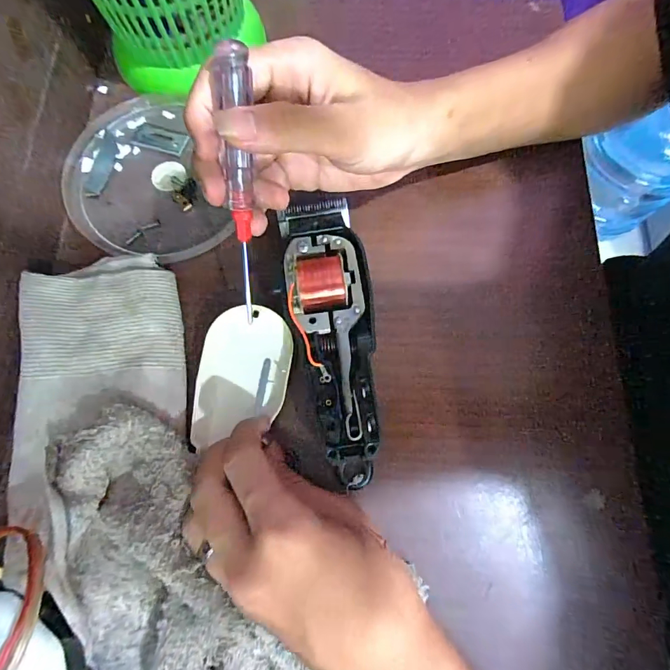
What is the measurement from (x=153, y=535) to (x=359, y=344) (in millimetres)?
141

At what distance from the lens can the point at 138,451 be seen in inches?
8.44

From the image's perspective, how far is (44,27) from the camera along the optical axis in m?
0.265

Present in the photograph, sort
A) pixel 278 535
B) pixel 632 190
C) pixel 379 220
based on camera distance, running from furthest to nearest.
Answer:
pixel 632 190
pixel 379 220
pixel 278 535

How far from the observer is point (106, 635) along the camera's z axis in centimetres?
20.4

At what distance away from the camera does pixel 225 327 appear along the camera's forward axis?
24.8 centimetres

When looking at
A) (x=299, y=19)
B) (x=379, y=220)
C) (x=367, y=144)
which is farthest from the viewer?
(x=299, y=19)

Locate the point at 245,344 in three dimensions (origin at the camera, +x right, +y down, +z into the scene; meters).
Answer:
(-0.056, 0.006, 0.251)

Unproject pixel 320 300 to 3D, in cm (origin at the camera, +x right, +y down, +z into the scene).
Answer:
(-0.8, -2.0, 23.3)

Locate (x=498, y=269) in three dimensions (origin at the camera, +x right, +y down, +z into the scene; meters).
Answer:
(0.111, -0.045, 0.274)

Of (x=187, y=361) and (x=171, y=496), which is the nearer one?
(x=171, y=496)

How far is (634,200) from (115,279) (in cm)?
110.7

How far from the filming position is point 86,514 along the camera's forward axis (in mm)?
197

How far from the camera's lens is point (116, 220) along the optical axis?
284 millimetres

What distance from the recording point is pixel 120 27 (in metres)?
0.275

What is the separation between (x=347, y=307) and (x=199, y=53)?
22.2 cm

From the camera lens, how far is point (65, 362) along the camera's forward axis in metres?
0.238

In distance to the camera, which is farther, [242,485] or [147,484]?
[147,484]

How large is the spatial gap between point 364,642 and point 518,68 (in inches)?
12.05

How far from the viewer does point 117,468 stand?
0.217 meters

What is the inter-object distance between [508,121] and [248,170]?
16.6 centimetres

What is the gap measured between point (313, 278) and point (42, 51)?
238 mm
